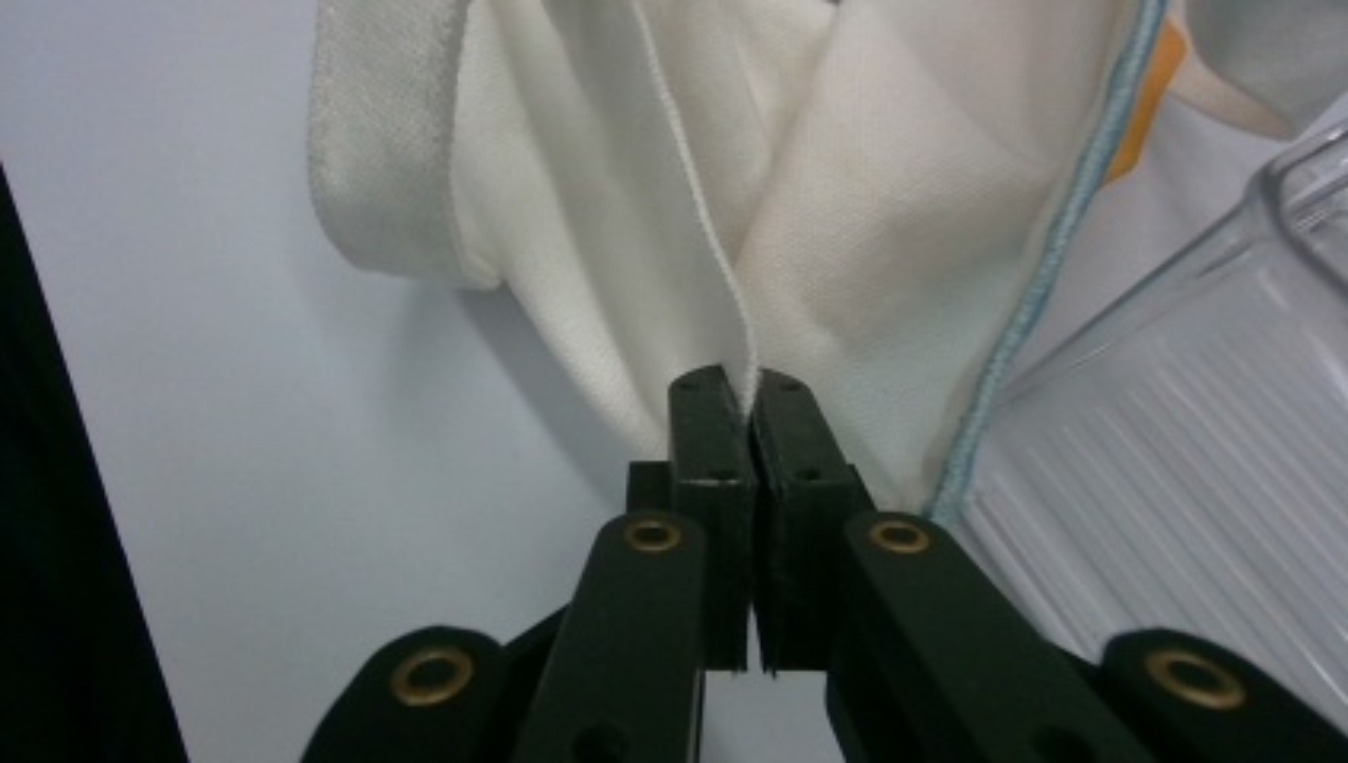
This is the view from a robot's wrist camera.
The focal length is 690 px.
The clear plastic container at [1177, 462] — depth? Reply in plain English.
The depth is 0.147 m.

